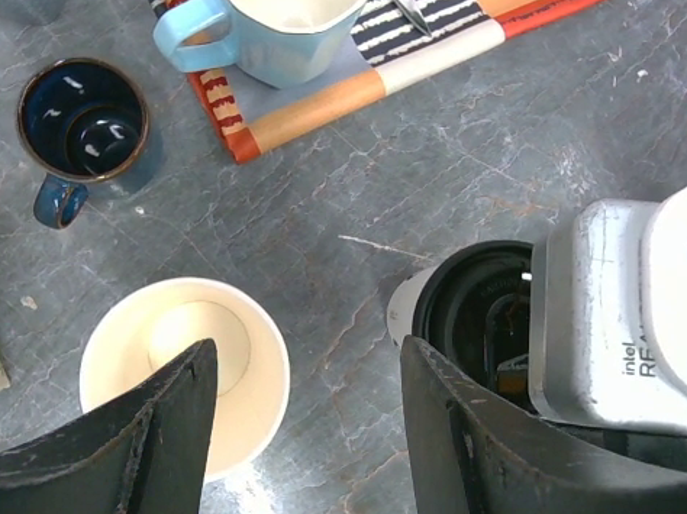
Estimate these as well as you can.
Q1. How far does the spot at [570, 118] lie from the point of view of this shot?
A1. 418 millimeters

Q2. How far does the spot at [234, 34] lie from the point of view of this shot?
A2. 297 millimeters

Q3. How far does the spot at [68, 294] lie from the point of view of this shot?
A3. 348 millimeters

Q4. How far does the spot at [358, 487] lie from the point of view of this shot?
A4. 378 millimeters

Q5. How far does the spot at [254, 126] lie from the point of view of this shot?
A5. 361 millimeters

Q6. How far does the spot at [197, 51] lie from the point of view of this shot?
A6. 314 millimeters

